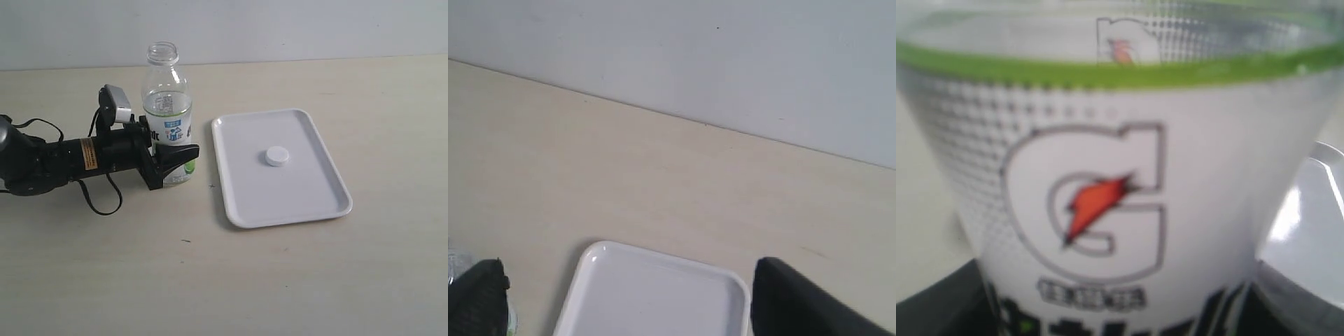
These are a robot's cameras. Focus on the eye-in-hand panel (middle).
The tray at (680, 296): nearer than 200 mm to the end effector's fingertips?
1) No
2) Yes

1

